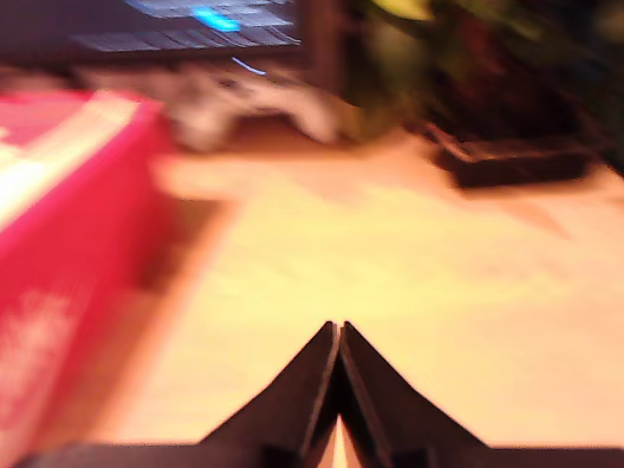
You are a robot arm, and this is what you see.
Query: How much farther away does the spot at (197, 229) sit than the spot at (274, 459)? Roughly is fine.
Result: Approx. 35 cm
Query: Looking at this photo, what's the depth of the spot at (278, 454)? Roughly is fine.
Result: Approx. 6 cm
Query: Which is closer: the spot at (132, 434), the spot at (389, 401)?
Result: The spot at (389, 401)
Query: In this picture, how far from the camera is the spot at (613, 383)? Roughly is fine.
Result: Approx. 27 cm
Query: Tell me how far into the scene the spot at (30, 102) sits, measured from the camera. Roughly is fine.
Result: Approx. 36 cm
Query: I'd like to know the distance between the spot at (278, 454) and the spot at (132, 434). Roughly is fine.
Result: Approx. 23 cm
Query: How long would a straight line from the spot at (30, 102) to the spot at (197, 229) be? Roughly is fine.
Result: Approx. 14 cm
